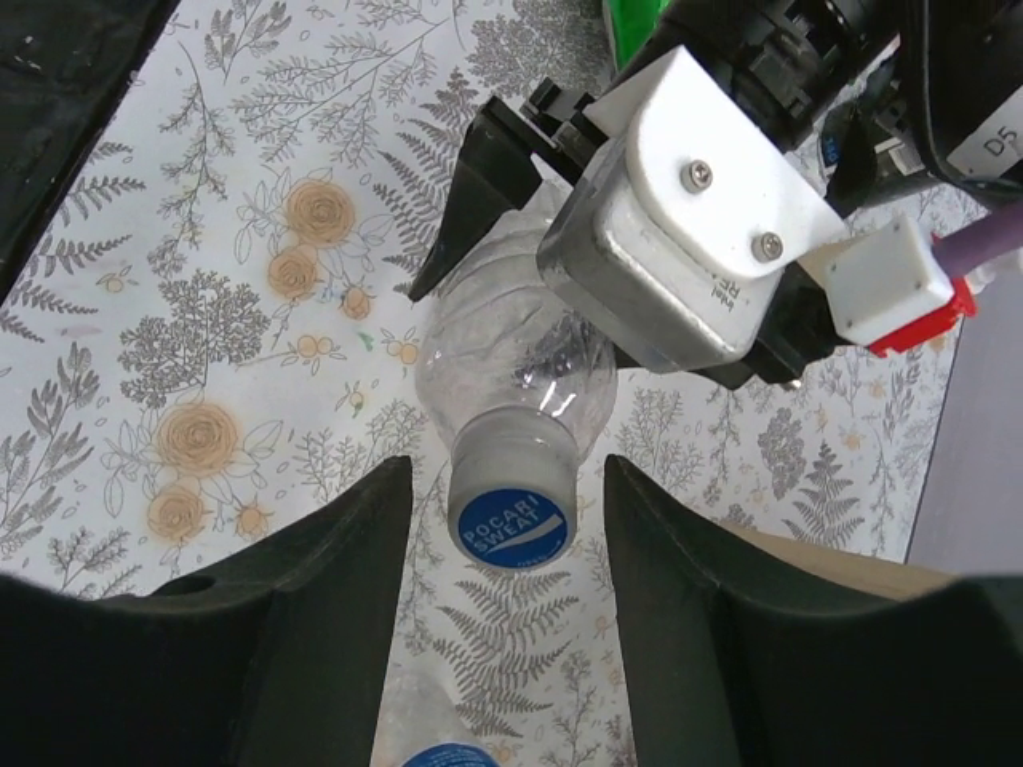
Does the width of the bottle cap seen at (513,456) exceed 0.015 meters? yes
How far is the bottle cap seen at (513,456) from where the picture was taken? ~0.136 meters
